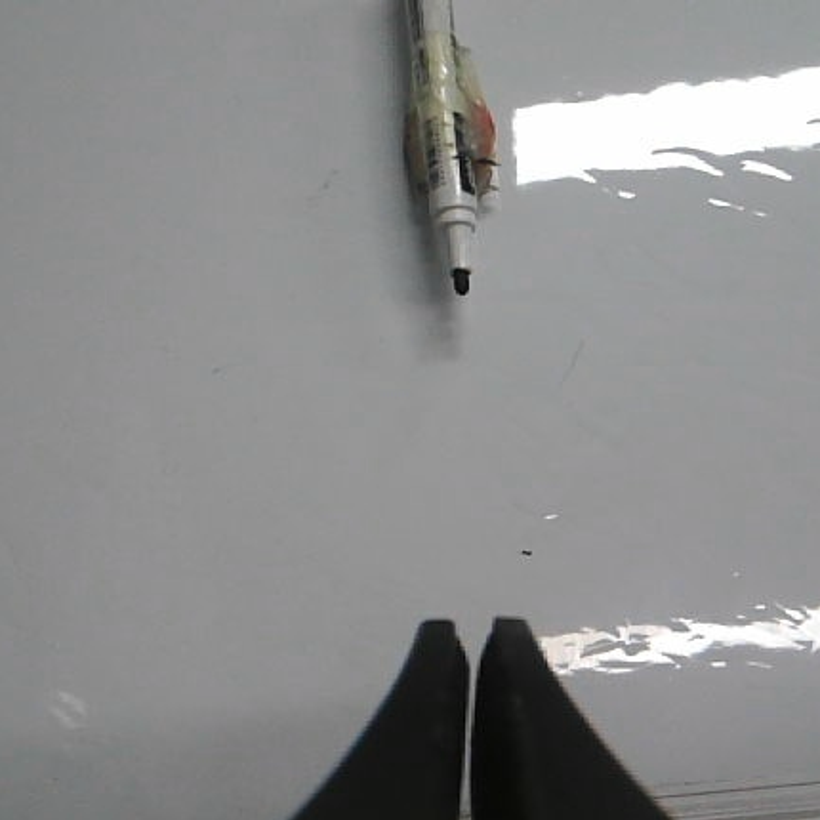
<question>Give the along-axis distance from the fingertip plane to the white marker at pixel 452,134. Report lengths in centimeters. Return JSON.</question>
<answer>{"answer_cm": 20}</answer>
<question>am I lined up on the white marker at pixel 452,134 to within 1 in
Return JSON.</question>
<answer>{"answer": false}</answer>
